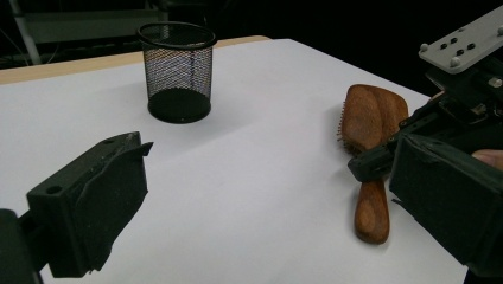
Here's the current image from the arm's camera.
How long is it, the cup? No need to be exact. Answer: around 13 cm
Planning a pinch grasp on the cup: how wide is it? No need to be exact. Answer: around 8 cm
